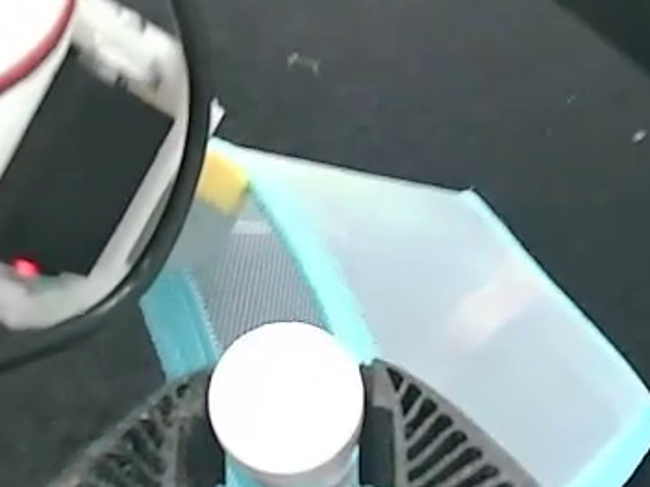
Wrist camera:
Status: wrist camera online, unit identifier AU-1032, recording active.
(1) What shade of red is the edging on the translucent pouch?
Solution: The edging is light blue, not red.
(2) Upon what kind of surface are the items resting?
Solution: A dark, nearly black surface
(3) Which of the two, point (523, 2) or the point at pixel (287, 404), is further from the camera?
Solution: point (523, 2)
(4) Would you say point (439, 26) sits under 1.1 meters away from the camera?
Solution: yep
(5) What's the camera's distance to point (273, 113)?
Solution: 0.389 meters
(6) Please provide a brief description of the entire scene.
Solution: A white object with a round top is positioned between two dark, ribbed gripper fingers. Beneath and beyond it, a translucent pouch with light blue edging lies on a dark surface, with a small yellow patch visible near one corner. At the upper left is part of a white object with a black rectangular area, a glowing red light and a dark curved band around its edge.
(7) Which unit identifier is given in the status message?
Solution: AU-1032
